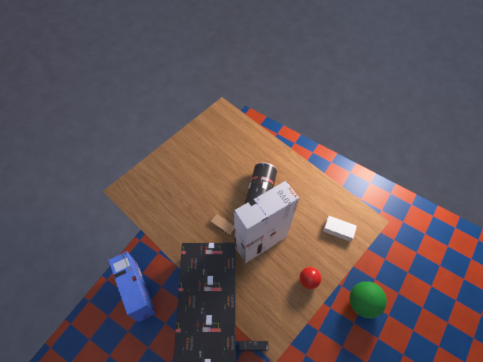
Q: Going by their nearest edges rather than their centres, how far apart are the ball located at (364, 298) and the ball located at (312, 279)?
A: ~0.06 meters
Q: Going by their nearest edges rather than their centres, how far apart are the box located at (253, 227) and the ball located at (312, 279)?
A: ~0.08 meters
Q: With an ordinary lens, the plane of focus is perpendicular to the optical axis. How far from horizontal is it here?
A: ~29°
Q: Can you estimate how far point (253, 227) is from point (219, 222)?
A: ~0.20 meters
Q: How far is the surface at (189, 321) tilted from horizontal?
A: ~0°
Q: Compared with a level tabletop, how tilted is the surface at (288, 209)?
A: ~89°
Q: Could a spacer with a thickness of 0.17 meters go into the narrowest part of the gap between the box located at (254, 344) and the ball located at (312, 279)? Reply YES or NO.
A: NO
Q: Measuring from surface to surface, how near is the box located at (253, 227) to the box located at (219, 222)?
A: ~0.03 meters
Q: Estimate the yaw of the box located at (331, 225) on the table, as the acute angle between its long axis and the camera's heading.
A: ~69°
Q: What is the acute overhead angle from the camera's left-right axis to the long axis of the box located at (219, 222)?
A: ~36°
